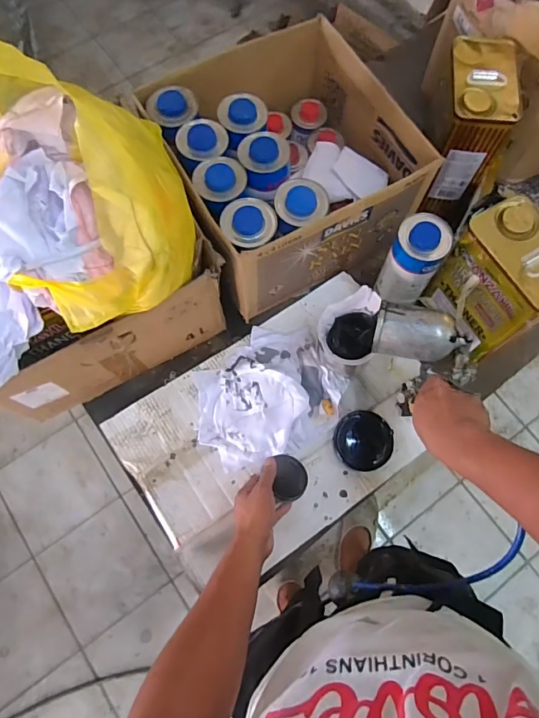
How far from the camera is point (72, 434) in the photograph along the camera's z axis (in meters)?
1.414

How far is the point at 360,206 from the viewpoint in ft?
2.229

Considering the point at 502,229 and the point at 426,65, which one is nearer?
the point at 502,229

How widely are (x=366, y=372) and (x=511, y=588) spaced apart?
100.1 centimetres

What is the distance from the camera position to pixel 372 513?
1.278 m

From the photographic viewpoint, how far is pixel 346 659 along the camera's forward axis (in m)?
0.345

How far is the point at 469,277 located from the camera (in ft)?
2.167

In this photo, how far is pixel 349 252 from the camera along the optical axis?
0.806 metres

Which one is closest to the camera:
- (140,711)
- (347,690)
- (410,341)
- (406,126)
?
(347,690)

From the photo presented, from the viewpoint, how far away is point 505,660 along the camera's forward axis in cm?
37.4

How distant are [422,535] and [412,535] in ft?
0.094

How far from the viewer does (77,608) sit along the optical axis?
1.245m

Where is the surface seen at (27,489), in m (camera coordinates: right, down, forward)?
(-0.741, 0.404, 1.357)

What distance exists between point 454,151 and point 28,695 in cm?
164.4

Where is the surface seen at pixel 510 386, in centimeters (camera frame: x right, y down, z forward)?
(83.0, 9.8, 149.0)

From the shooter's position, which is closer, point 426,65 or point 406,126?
point 406,126

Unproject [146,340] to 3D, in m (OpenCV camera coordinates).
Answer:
(-0.193, -0.028, 0.700)

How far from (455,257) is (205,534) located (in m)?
0.578

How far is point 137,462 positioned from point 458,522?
3.419 ft

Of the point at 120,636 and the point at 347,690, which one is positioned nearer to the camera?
the point at 347,690

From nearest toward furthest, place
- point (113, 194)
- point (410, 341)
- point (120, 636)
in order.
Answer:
point (113, 194) < point (410, 341) < point (120, 636)

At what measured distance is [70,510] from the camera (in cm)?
134.9

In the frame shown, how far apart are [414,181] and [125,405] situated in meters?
0.606
